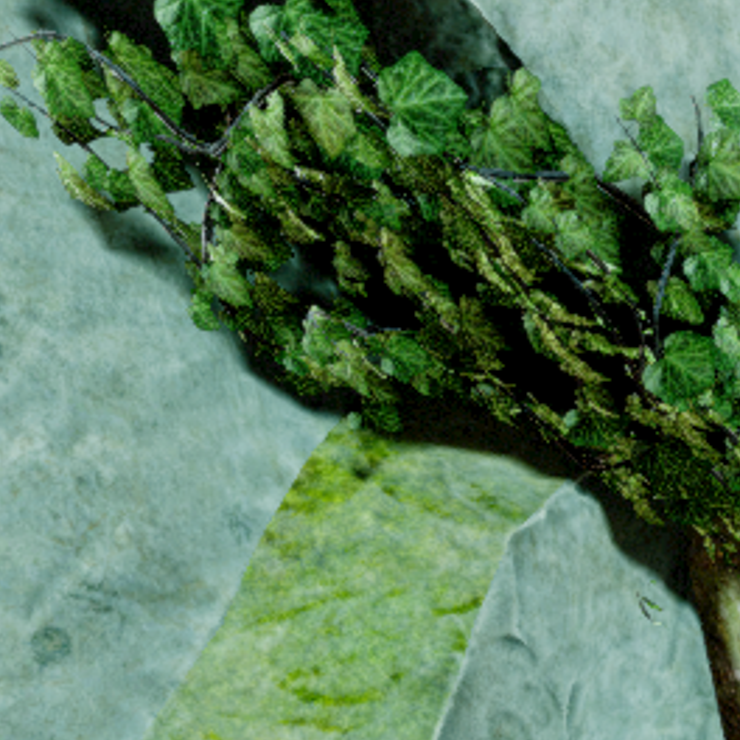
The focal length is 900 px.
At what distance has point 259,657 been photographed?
261 centimetres

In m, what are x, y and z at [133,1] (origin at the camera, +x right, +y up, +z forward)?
(-0.62, 1.00, 2.98)

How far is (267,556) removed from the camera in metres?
2.84

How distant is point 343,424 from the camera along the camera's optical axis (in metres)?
3.16

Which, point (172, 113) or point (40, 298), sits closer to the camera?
point (172, 113)

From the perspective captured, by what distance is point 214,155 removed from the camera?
2.60 meters

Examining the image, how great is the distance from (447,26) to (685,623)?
212 cm

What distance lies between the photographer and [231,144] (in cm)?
252

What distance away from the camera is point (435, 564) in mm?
2682

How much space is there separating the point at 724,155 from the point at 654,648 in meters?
1.69

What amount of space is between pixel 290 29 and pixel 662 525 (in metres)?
1.88

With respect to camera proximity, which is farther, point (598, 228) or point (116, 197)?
point (116, 197)

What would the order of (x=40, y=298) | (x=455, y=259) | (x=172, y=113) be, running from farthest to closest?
(x=455, y=259)
(x=40, y=298)
(x=172, y=113)

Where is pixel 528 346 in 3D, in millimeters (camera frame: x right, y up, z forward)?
(575, 73, 3194)

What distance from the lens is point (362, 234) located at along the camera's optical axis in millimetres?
2623

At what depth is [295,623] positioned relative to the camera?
105 inches

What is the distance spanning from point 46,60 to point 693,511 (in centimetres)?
215

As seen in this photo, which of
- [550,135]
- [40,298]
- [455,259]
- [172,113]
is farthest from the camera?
[455,259]

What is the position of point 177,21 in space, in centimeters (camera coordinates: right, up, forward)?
(-41, 78, 241)

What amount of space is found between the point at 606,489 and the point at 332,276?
4.17 feet

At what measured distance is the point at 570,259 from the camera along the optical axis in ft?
8.05

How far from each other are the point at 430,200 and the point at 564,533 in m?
1.12

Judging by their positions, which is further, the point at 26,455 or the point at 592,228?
the point at 26,455
